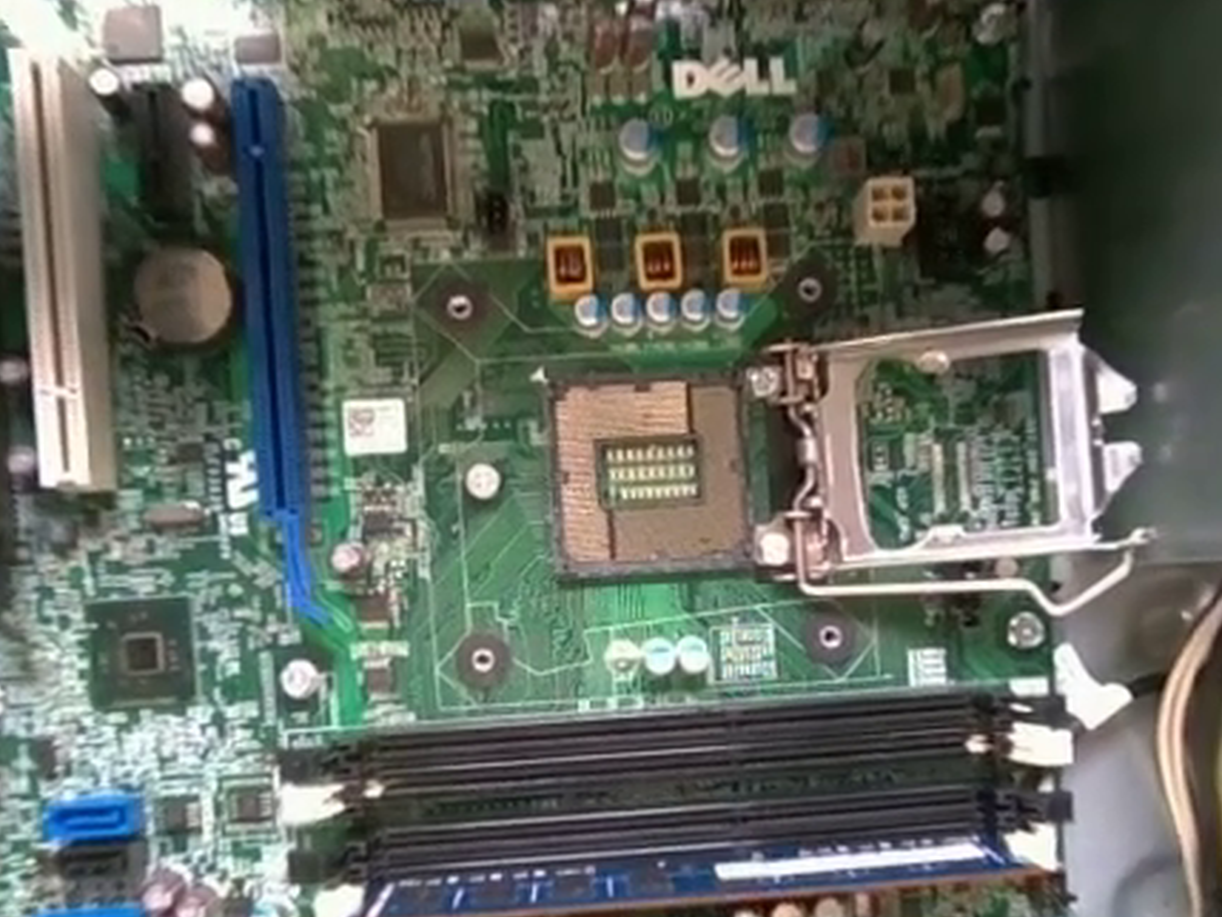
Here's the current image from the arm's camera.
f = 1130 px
- the open processor socket at pixel column 645, row 474 width across: 40 mm
- distance between the ram at pixel column 687, row 884 and the green motherboard at pixel column 462, row 579: 79 mm
- the ram at pixel column 687, row 884 z distance from camera: 225 mm
- sensor-to-open processor socket at pixel column 645, row 474 distance: 241 mm
